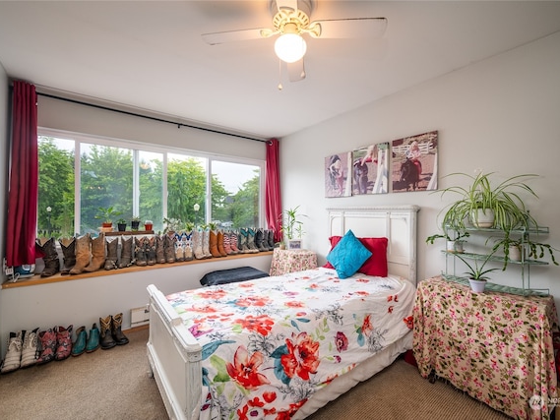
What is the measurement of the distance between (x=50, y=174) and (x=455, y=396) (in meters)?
4.30

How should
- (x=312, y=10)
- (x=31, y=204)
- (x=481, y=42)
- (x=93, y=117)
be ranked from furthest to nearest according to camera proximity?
(x=93, y=117)
(x=31, y=204)
(x=481, y=42)
(x=312, y=10)

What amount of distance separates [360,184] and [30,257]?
3499 millimetres

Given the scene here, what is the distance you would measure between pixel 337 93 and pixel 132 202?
286cm

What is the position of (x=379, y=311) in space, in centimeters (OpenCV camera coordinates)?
(82, 83, 202)

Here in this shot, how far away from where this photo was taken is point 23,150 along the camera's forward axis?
243cm

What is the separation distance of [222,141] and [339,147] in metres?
1.81

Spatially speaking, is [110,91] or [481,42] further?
[110,91]

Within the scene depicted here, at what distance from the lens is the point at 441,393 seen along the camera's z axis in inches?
70.5

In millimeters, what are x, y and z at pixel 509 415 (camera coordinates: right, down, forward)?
(1470, 1316, 1544)

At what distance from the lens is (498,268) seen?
197 cm

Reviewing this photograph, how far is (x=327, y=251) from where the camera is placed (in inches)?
136

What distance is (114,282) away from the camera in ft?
9.15

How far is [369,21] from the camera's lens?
1311 millimetres

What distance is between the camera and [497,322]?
5.25 feet

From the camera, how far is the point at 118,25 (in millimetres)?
1743

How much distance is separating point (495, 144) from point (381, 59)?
3.86 feet

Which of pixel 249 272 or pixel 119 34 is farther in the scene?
pixel 249 272

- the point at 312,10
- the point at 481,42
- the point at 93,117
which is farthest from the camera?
the point at 93,117

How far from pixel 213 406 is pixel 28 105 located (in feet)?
10.3

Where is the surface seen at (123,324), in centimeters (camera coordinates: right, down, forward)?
(-174, 128, 284)

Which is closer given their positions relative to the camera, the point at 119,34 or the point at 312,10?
the point at 312,10

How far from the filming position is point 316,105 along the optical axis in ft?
9.84
